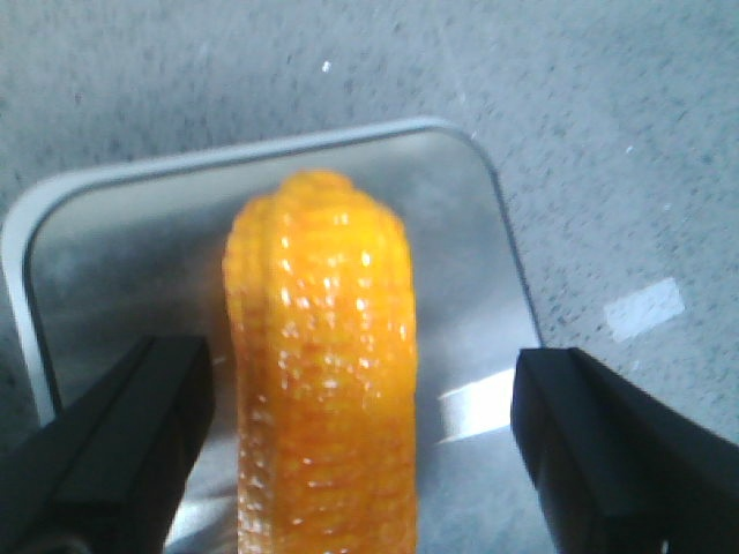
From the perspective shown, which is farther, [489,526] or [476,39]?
[476,39]

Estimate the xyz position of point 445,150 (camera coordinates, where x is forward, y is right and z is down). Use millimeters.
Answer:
(180, 24, -32)

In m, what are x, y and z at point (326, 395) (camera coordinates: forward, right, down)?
(0.114, -0.009, 0.029)

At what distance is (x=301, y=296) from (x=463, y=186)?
0.08 m

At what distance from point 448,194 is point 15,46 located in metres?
0.14

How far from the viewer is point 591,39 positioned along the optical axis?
26.3 centimetres

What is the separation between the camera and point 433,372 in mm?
167

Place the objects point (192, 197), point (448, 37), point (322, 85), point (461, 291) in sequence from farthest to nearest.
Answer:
point (448, 37) → point (322, 85) → point (461, 291) → point (192, 197)

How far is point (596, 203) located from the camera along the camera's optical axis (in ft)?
0.81

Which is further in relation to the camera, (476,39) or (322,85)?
(476,39)

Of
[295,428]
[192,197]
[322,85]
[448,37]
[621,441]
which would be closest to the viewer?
[621,441]

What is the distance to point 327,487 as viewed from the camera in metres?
0.11

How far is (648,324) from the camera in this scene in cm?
24.7

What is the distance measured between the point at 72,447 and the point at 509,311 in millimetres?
134

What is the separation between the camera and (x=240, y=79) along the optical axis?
0.20 m

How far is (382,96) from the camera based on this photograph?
0.713 feet

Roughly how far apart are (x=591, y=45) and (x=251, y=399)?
0.23 metres

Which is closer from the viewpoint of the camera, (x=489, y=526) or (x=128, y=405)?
(x=128, y=405)

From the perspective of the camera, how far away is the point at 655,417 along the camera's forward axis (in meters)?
0.08

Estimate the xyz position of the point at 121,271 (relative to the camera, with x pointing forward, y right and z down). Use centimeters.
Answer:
(13.9, -6.1, 0.5)

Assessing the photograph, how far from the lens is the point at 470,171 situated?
182mm

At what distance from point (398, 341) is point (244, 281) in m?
0.04

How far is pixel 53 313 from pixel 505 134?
177 millimetres
